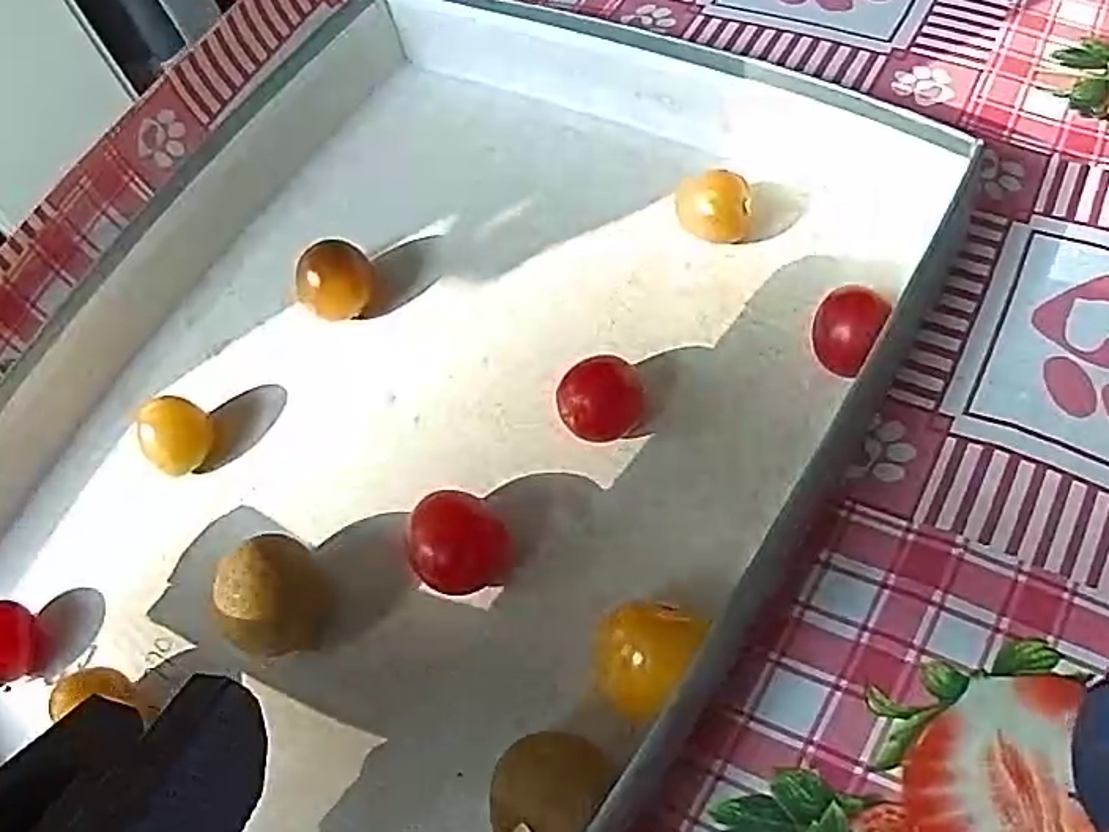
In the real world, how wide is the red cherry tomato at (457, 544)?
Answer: Around 2.3 cm across.
